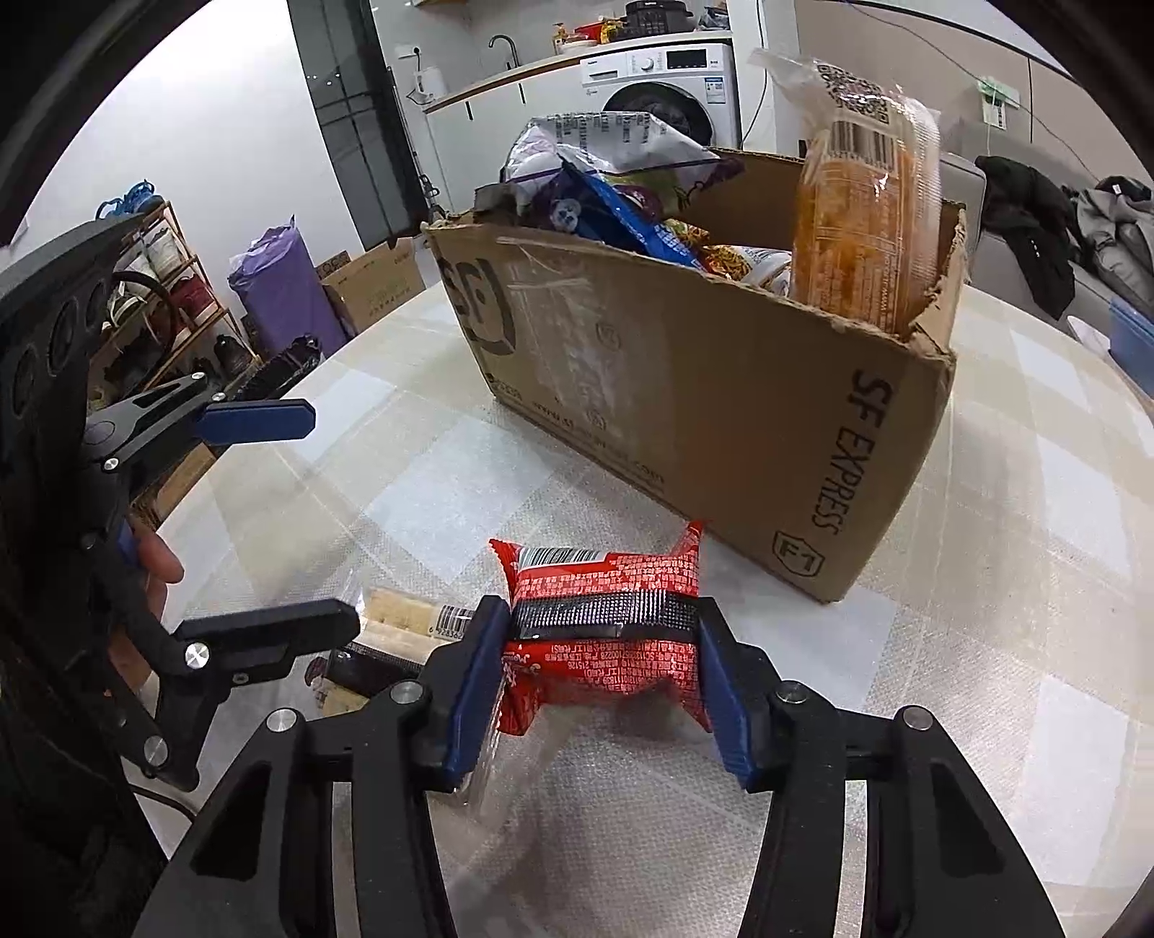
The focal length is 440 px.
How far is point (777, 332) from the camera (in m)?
0.082
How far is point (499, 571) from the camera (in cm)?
17.0
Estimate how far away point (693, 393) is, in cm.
11.7
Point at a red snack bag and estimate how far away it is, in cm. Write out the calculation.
Location: (603, 626)
Opposite edges: (514, 631), (697, 625)
Apparent size = sqrt((697 - 514)^2 + (631 - 625)^2) = 183 px
Actual size ≈ 4.3 cm
Distance from the camera = focal length * actual size / apparent size = 440 * 4.3 / 183 = 10.3 cm
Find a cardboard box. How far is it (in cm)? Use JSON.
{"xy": [382, 278], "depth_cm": 146.1}
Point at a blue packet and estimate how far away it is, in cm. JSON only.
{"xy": [578, 203], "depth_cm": 10.3}
